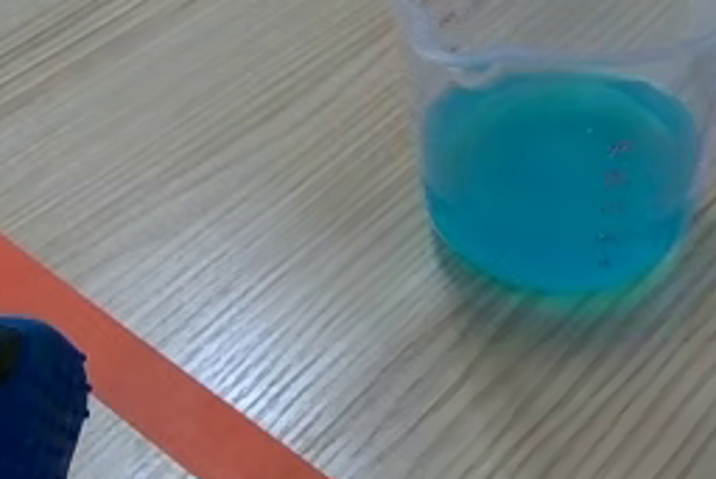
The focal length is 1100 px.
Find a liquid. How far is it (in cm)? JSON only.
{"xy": [557, 172], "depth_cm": 25.8}
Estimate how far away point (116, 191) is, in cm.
32.5
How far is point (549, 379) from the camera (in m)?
0.28
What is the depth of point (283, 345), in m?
0.28
